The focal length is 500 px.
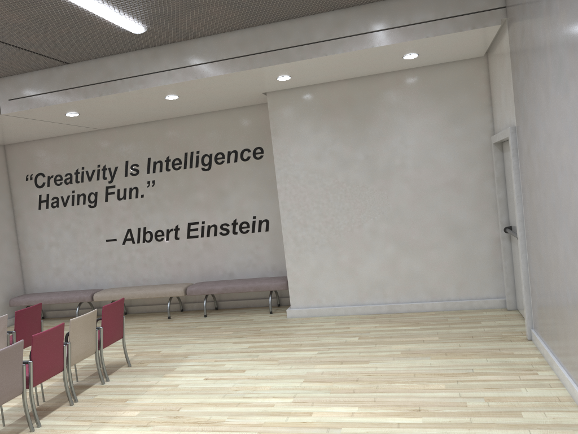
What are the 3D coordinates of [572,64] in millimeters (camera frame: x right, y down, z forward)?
(1945, -1053, 3440)

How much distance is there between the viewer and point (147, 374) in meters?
5.94

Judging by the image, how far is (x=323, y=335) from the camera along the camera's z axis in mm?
6719

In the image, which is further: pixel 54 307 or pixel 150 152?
pixel 54 307

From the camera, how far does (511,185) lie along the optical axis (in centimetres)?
638

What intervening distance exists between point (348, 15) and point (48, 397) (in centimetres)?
549

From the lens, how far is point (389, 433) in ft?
12.9

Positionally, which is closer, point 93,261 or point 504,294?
point 504,294

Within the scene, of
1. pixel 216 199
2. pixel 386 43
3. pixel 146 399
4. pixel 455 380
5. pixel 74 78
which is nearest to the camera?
pixel 455 380

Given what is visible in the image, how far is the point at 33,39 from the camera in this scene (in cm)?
568

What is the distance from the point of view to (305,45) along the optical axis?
5949 millimetres

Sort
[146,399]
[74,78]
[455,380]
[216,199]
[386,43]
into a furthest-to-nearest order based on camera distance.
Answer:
[216,199] > [74,78] > [386,43] > [146,399] > [455,380]

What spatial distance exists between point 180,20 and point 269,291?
4.85m

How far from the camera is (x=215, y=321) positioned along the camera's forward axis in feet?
26.7

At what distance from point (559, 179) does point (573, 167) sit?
403 millimetres

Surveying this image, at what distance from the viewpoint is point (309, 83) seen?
24.0ft

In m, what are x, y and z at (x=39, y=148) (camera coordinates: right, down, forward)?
(-4.86, -1.35, 9.76)

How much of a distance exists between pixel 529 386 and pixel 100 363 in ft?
16.3

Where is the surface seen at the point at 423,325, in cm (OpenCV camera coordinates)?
(179, 143, 667)

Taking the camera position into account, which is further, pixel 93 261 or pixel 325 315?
pixel 93 261

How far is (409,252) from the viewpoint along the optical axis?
24.1 feet

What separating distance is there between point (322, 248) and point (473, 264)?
220 centimetres

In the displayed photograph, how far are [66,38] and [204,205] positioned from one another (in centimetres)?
388
